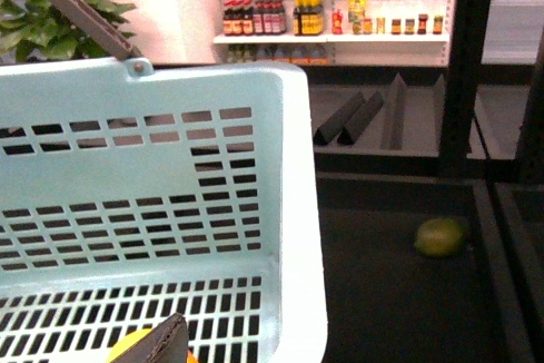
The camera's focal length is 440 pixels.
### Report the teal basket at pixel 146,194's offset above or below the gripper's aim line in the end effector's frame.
In gripper coordinates, the vertical correction needed to align with the teal basket at pixel 146,194 is 9.3 cm down.

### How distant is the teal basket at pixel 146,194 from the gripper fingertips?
The Euclidean distance from the gripper fingertips to the teal basket at pixel 146,194 is 33.6 cm.

